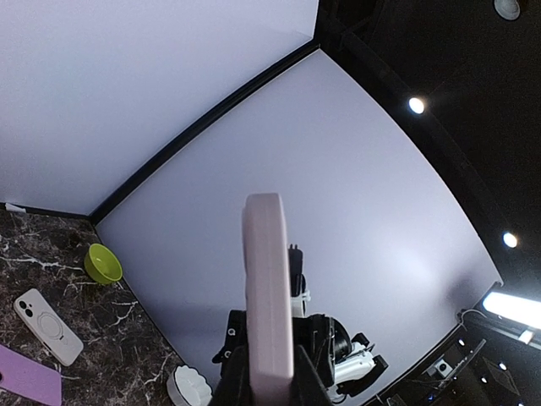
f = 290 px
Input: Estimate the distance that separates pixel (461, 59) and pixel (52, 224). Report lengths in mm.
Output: about 2761 mm
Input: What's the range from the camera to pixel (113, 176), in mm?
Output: about 784 mm
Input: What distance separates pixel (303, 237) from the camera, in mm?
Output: about 809 mm
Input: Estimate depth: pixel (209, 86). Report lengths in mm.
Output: about 753 mm
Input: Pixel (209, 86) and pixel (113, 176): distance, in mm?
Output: about 384 mm
